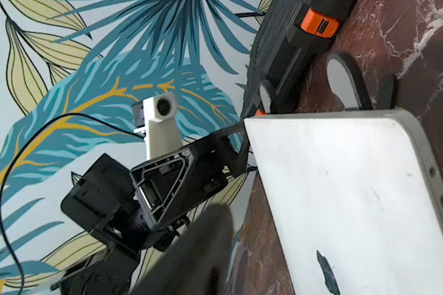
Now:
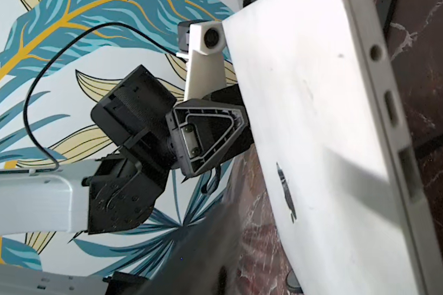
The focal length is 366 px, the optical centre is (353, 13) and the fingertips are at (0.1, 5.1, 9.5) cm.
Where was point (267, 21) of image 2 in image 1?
[326, 138]
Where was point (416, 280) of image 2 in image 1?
out of view
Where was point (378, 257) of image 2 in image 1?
out of view
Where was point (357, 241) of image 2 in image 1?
out of view
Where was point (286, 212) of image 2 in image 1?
out of view
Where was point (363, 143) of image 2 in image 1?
[427, 231]
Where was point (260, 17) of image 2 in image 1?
[316, 133]
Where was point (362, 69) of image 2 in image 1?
[427, 185]
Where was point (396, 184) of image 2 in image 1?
out of view
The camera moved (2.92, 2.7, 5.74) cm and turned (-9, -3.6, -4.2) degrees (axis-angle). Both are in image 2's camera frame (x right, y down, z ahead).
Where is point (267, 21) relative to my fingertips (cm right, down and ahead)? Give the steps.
In image 1: (326, 138)
Lens distortion: small
Corrected for the turn = (326, 138) rotated by (9, 3.6, 4.2) degrees = (343, 75)
Shift in x = 343 − 267 = 76 px
Pixels from centre = 343 − 353 = -10 px
Depth = (focal length × move right − pixels from centre × move ahead) ÷ shift = (366 × 2.92 − (-10) × 5.74) ÷ 76 = (1068.72 − (-57.4)) ÷ 76 = 1126.12 ÷ 76 = 14.8 cm
Right of the camera = (x − centre x) × depth ÷ focal length = (267 − 353) × 14.8 ÷ 366 = -3.5 cm
Down from the camera = (y − centre y) × depth ÷ focal length = (21 − 13) × 14.8 ÷ 366 = 0.3 cm
From the fingertips = (right, down, depth) − fingertips = (-3.5, 0.3, 14.8) − (0.1, 5.1, 9.5) = (-3.6, -4.8, 5.3) cm
Between the fingers? no
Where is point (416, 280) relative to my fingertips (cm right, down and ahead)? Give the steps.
In image 1: out of view, so can't triangulate
Depth by eye ≈ 8.2 cm
Right of the camera ≈ 1.4 cm
Down from the camera ≈ 5.6 cm
From the fingertips = (right, down, depth) − fingertips = (1.4, 5.6, 8.2) − (0.1, 5.1, 9.5) = (1.3, 0.5, -1.3) cm
Between the fingers? yes
